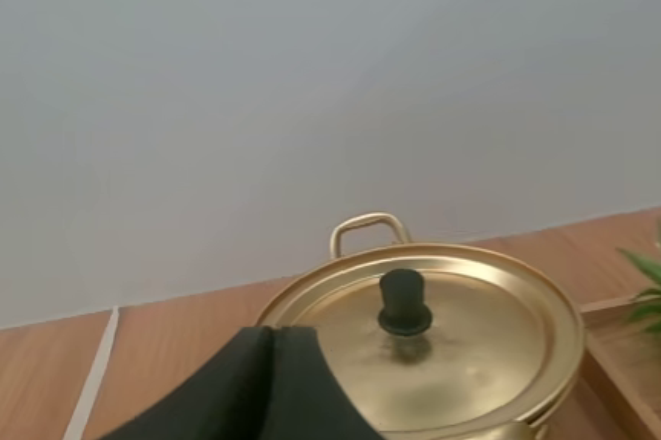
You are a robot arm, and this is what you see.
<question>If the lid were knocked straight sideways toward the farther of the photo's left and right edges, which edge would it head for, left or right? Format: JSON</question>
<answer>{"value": "left"}</answer>
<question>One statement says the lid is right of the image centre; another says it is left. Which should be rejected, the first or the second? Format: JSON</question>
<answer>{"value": "the second"}</answer>
